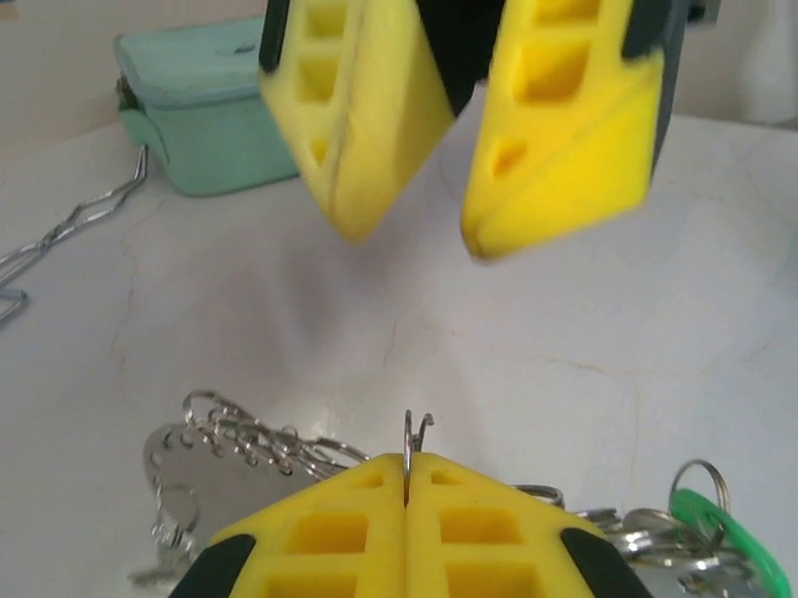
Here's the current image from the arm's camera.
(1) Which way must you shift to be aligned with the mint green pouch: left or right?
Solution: Left.
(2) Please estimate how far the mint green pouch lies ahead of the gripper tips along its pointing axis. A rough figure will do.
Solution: Around 13 inches.
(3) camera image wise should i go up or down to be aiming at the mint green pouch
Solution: Up.
